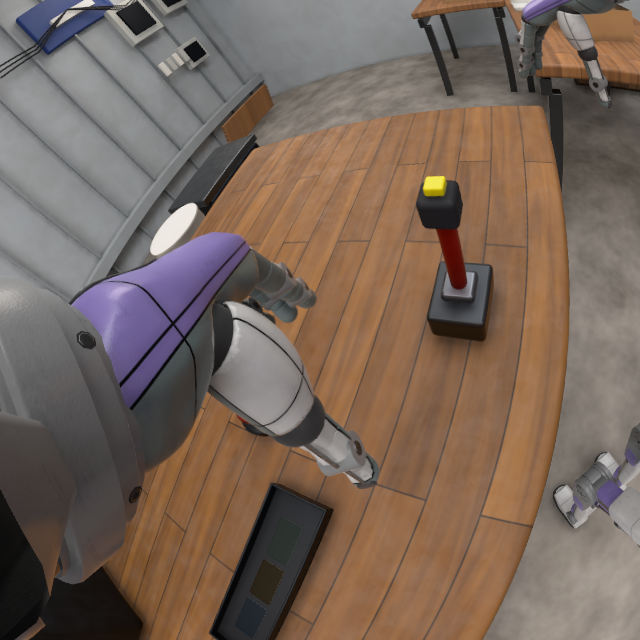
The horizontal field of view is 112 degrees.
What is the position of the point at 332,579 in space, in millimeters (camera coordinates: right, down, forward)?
(19, 386, 380)

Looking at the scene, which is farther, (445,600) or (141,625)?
(141,625)

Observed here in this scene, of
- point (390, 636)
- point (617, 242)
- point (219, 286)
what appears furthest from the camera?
point (617, 242)

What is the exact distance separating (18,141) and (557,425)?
13.366ft

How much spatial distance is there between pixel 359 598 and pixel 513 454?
29.9cm

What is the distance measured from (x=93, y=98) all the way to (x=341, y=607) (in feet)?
14.188

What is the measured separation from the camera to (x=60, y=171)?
2.358m

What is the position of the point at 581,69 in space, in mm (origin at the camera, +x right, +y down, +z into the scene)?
(924, -885, 643)

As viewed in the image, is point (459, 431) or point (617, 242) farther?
point (617, 242)

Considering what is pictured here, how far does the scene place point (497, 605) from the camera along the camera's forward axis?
0.265 metres

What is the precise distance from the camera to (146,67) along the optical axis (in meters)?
2.779

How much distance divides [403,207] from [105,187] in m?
3.524

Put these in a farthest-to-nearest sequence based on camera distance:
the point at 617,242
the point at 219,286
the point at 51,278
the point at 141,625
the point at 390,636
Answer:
the point at 51,278
the point at 617,242
the point at 141,625
the point at 390,636
the point at 219,286

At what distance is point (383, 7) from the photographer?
2.615 m

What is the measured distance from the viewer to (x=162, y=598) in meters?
0.463

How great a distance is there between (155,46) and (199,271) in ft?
15.863

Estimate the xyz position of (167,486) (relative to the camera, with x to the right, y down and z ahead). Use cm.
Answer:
(-33.6, 36.7, 60.4)

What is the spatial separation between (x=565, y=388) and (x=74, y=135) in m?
4.386

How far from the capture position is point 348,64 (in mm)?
3578

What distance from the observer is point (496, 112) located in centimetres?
69.2

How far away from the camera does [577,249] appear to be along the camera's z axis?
1216 millimetres

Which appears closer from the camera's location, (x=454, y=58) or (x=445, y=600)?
(x=445, y=600)

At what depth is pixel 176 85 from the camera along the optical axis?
3.195 meters
